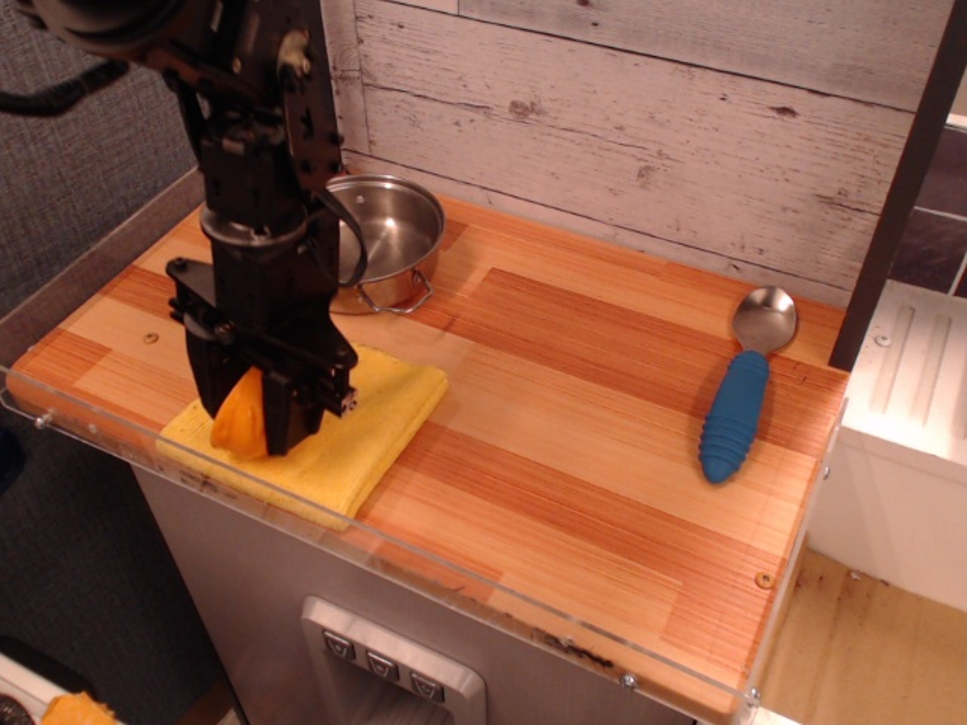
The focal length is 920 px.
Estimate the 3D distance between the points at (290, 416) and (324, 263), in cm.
6.4
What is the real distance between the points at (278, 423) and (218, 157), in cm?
11.2
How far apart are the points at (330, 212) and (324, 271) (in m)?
0.03
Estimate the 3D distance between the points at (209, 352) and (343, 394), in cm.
6.8
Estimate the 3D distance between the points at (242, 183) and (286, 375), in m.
0.08
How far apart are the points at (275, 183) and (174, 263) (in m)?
0.09
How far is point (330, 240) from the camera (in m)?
0.37
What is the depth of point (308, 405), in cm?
38.2
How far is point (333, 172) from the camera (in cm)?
35.5
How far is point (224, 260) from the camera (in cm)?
35.4
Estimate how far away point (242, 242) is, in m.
0.33
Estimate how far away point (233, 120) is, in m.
0.33
